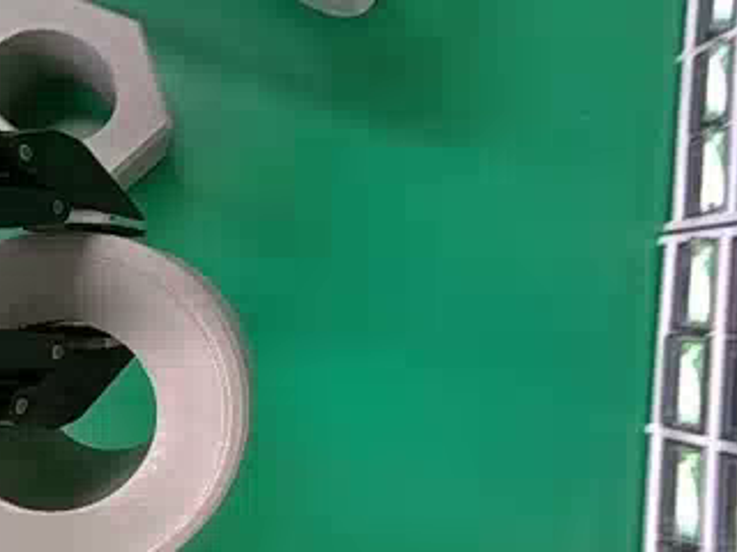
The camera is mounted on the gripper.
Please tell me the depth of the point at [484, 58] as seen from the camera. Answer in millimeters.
I'd estimate 374 millimetres.
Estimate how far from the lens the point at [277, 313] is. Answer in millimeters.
Its depth is about 293 millimetres.
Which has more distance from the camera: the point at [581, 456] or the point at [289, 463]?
The point at [581, 456].
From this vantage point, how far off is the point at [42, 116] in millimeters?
Estimated at 244 millimetres.
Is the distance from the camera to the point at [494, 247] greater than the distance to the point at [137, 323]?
Yes
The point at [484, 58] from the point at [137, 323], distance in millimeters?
Around 333 millimetres.
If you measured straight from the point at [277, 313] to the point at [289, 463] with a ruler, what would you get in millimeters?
They're about 89 millimetres apart.
